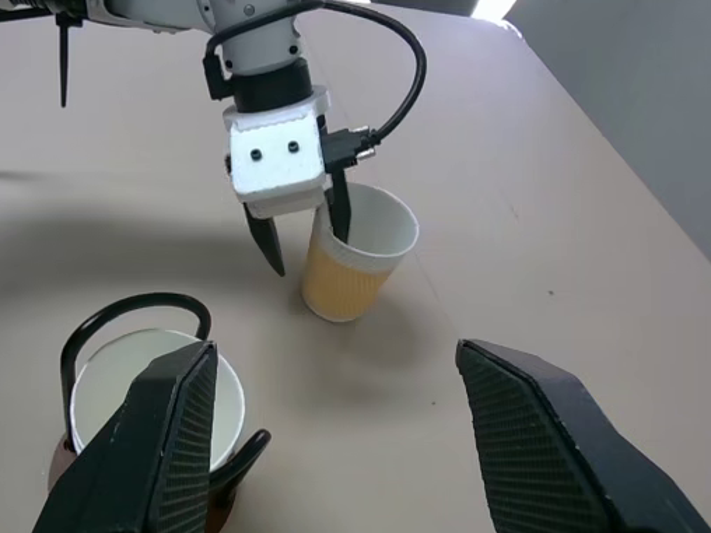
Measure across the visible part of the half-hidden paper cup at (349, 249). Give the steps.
True span ≈ 10.0 cm
Edge pixels: (309, 307), (389, 193)
Span in pixels = √((389 - 309)² + (307 - 193)²) = 139 px
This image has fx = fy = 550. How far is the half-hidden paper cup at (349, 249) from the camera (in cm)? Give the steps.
Depth = focal length · true span / span in pixels = 550 · 10.0 / 139 = 39.6 cm
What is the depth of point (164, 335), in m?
0.27
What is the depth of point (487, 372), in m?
0.09
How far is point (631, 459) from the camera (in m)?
0.07
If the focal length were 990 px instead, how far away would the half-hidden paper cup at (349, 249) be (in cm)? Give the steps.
Depth = focal length · true span / span in pixels = 990 · 10.0 / 139 = 71.2 cm
